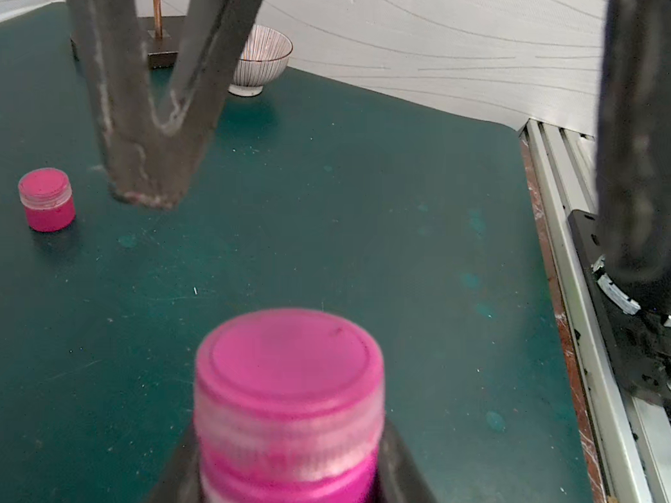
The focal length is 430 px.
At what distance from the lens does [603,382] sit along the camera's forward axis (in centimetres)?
33.8

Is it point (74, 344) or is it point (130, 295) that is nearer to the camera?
point (74, 344)

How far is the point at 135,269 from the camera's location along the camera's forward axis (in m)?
0.306

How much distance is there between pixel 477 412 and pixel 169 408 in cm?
19.1

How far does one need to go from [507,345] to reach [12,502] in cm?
31.2

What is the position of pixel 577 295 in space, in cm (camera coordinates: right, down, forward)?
(20.2, 3.2, 39.4)

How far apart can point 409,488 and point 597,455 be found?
0.913 feet

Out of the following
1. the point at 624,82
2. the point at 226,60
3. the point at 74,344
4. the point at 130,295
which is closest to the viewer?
the point at 624,82

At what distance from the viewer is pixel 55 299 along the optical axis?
27.4cm

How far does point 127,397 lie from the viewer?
0.247 m

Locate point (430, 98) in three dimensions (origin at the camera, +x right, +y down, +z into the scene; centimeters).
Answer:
(13.8, -21.5, 63.6)

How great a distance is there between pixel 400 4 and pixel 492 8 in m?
0.116

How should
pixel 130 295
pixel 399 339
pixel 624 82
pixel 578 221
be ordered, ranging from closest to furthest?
1. pixel 624 82
2. pixel 130 295
3. pixel 399 339
4. pixel 578 221

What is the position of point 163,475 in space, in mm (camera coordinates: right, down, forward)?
(-31, 37, 79)

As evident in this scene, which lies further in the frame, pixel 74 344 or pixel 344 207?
pixel 344 207

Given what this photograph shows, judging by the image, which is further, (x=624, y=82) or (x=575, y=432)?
(x=575, y=432)

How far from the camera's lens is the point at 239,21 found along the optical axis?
106 mm

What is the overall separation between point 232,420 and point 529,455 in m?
0.270

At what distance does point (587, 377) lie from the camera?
34.5cm

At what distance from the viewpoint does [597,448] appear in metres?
0.308

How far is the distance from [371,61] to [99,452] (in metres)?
0.560

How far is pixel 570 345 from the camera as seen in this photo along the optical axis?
0.360m

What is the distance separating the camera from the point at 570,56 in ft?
1.877
